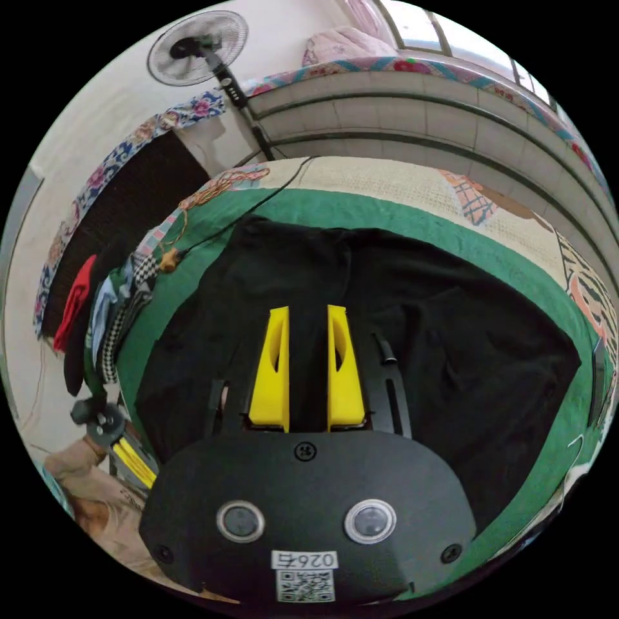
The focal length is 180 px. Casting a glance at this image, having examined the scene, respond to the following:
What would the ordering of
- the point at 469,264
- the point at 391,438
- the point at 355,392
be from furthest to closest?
the point at 469,264
the point at 355,392
the point at 391,438

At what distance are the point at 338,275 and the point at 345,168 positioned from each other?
1.185 ft

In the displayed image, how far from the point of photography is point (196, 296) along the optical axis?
0.333m

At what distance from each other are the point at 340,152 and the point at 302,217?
813 millimetres

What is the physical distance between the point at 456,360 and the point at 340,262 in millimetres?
202

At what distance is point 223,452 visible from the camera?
4.2cm

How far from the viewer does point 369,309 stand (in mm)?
222

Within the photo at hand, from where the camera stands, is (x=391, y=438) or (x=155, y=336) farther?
(x=155, y=336)

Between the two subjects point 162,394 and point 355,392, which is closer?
point 355,392

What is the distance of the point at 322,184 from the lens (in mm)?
375

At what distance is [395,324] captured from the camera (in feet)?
0.669

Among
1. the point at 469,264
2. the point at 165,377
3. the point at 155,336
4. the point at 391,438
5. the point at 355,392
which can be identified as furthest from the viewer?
the point at 155,336

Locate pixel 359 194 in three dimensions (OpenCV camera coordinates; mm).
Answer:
(104, -249, 327)

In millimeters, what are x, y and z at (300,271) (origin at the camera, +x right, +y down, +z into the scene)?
(-15, -64, 280)

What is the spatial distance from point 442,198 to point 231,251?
45.9cm

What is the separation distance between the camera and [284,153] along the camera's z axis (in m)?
0.870

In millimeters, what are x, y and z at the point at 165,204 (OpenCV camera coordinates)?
(-763, -571, 666)

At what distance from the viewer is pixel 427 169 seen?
0.317 m

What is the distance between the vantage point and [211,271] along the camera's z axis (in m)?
0.335

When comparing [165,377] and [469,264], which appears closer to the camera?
[469,264]

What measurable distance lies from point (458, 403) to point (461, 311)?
11.0cm

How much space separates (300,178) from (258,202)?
137 mm

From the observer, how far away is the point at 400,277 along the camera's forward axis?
22.6 centimetres
